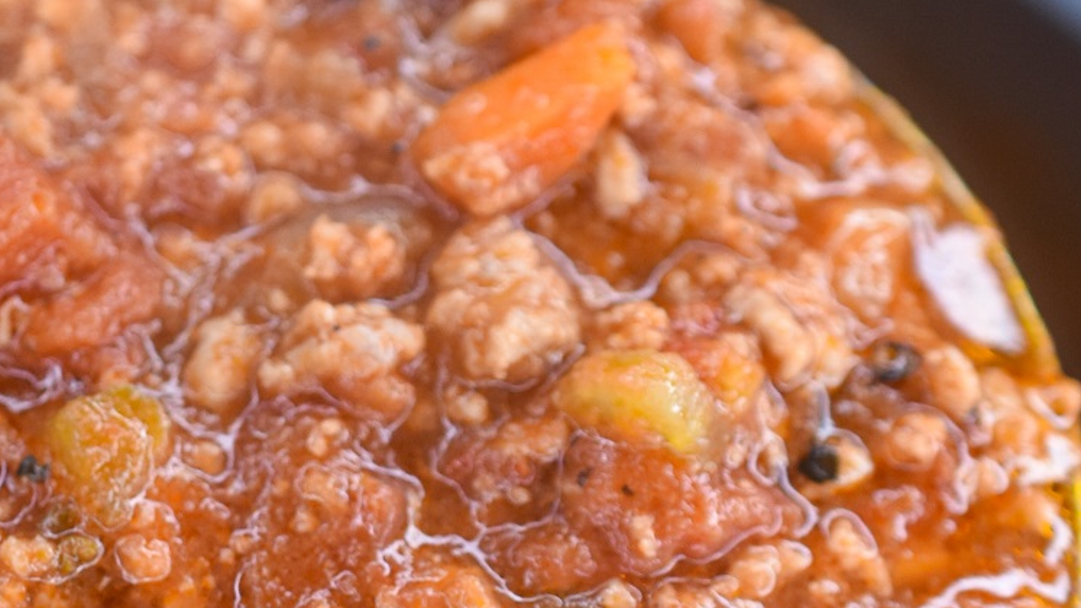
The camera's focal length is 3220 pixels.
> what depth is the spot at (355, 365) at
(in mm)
approximately 197 mm
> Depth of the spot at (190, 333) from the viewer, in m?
approximately 0.20 m
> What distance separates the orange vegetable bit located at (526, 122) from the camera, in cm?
approximately 20 cm
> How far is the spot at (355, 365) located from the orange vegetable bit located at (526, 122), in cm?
approximately 2 cm
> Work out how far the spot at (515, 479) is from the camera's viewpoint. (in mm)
approximately 197 mm
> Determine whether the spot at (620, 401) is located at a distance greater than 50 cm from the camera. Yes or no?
no
